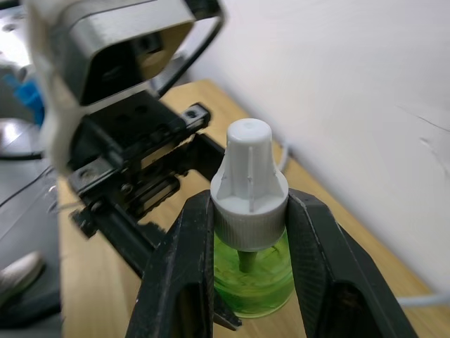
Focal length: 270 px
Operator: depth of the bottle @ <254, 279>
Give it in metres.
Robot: ~0.104 m.
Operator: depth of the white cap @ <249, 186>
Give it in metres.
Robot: ~0.083 m.
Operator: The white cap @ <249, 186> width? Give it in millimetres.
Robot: ~25 mm.
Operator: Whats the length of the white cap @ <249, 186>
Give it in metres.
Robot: ~0.043 m.
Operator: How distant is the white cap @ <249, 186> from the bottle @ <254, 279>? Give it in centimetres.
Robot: ~4.2 cm.
